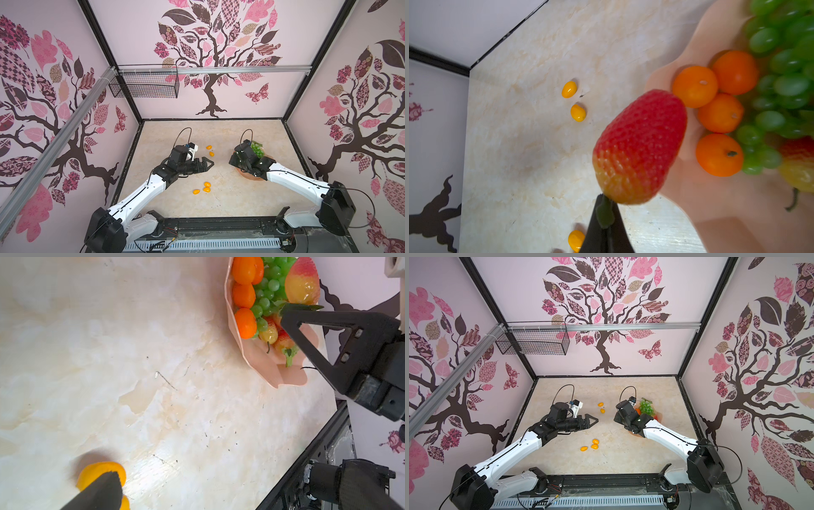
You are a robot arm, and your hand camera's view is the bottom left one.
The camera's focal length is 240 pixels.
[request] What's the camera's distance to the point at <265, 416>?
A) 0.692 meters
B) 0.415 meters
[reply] B
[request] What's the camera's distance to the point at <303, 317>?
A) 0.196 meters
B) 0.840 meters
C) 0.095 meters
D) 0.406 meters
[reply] A
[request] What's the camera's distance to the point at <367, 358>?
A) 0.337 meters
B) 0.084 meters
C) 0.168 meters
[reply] C
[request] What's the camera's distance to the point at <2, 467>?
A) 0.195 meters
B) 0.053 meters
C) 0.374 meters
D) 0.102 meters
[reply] A
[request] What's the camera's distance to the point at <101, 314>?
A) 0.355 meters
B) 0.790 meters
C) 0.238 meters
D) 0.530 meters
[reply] C
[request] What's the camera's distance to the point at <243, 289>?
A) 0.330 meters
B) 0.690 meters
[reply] A
